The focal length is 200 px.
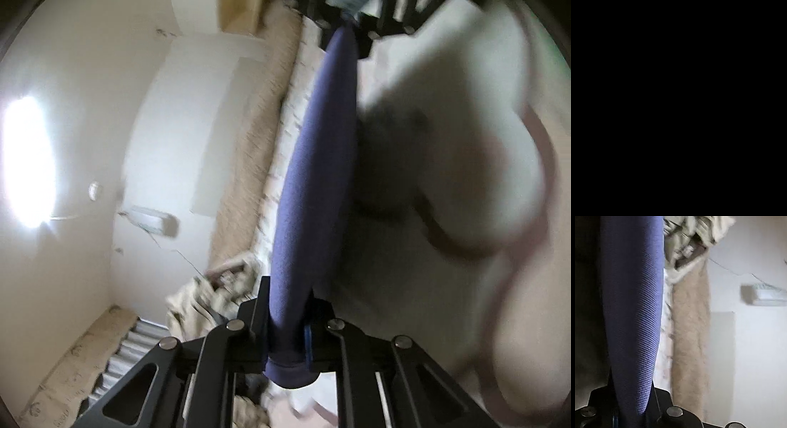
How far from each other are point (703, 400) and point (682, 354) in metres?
0.284

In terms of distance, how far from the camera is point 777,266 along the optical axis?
140.3 centimetres

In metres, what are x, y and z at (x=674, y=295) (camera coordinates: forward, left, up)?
(1.049, 0.032, 0.136)

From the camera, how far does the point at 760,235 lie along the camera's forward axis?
4.717ft

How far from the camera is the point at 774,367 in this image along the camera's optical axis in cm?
132.0

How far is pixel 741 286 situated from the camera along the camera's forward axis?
139.7 centimetres

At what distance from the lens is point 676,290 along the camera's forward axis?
3.452 ft

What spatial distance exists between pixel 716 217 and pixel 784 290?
936 millimetres

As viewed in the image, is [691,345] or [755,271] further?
[755,271]

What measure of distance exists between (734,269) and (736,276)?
5.8cm

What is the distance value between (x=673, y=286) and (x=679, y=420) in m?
0.996

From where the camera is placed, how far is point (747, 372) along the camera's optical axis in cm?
132.4

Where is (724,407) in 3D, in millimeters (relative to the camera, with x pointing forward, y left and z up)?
(1295, -322, -575)

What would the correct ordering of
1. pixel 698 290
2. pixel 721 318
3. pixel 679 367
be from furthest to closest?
1. pixel 721 318
2. pixel 698 290
3. pixel 679 367

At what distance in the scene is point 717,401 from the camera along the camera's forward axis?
130.0 centimetres

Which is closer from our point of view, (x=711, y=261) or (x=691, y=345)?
(x=691, y=345)

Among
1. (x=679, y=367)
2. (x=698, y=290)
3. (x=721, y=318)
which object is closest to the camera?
(x=679, y=367)

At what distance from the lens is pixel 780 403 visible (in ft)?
4.214

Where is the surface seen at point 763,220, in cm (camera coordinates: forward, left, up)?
(145.3, -74.1, 82.2)

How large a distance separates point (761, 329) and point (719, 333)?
31.3 centimetres

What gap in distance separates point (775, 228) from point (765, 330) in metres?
0.840

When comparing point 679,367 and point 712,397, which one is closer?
point 679,367

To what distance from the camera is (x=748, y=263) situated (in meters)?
1.418
